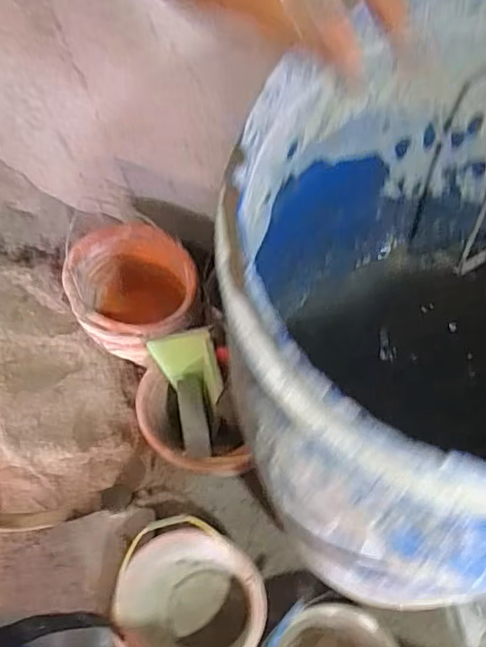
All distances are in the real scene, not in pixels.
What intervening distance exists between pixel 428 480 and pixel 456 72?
0.41m

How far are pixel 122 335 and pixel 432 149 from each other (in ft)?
2.46

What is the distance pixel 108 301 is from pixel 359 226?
792 mm

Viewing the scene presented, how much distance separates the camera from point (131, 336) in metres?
1.21

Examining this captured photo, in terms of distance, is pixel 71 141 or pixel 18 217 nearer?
pixel 71 141

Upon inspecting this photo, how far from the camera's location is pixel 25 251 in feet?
5.19

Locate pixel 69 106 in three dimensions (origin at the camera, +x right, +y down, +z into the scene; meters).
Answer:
(-0.304, -0.363, 1.277)

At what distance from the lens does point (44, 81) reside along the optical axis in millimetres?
1245

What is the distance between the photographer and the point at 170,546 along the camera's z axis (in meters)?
1.03

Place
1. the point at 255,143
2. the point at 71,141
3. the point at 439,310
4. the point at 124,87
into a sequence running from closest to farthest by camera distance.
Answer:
the point at 255,143
the point at 439,310
the point at 124,87
the point at 71,141

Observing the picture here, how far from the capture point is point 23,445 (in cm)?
127.3

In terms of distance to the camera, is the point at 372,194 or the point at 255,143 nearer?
the point at 255,143

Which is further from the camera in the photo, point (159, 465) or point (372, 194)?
point (159, 465)

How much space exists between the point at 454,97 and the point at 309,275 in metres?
0.26

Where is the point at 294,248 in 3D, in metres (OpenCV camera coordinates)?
(0.068, -0.075, 0.710)

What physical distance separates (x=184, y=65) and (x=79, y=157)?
1.350ft

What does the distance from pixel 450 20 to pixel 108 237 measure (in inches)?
36.60

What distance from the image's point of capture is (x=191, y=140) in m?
1.22

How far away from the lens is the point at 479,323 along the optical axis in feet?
2.54

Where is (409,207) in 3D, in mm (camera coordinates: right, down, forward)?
(220, -134, 753)

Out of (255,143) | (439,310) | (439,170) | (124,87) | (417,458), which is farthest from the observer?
(124,87)

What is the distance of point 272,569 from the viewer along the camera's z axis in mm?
1141

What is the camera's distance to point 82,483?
4.241 ft
